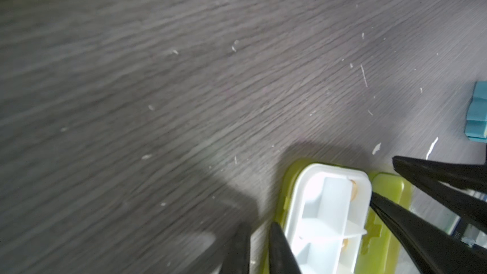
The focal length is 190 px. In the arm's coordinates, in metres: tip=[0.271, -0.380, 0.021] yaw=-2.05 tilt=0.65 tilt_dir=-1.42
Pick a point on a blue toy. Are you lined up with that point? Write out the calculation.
Blue toy: at (482, 115)
Spot straight below the gripper: (251, 231)
Error right in the image: about 0.333 m
Error up in the image: about 0.046 m
Image right, in the arm's axes = (cos(yaw), sin(yaw)) = (cos(-2.05), sin(-2.05)) = (-0.461, -0.887)
Image up, in the arm's axes = (-sin(yaw), cos(yaw)) = (0.887, -0.461)
Move = error right * image right + error up * image up = 0.333 * (-0.461, -0.887) + 0.046 * (0.887, -0.461) = (-0.113, -0.317) m
Goal = tip + move = (0.271, -0.380) + (-0.113, -0.317) = (0.158, -0.697) m
Distance to move = sqrt((-0.113)^2 + (-0.317)^2) = 0.337 m
Lined up (within 0.02 m)? 0.337 >= 0.02, so no
